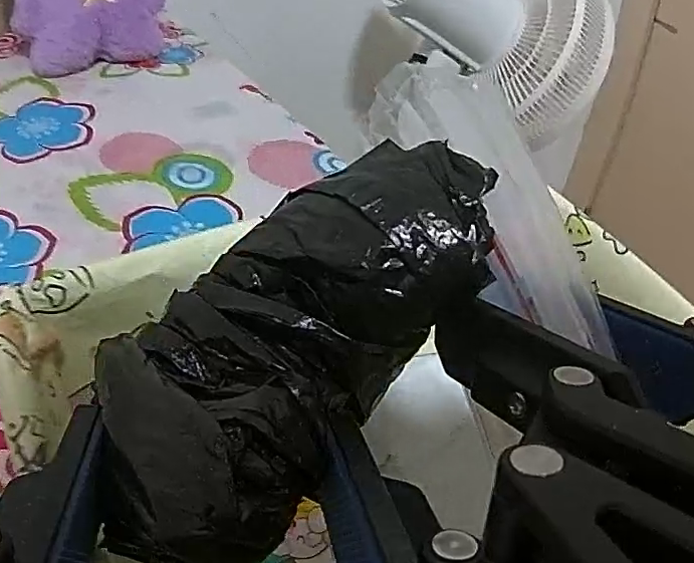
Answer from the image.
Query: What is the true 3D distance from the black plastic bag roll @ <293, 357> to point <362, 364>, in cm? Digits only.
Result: 1.4
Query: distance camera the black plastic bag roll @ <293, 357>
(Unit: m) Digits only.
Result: 0.112
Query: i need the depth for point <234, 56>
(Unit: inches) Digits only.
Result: 27.9
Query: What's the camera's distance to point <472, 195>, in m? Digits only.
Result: 0.121
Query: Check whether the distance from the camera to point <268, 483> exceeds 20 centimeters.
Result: no
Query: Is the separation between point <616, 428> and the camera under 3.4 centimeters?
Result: no
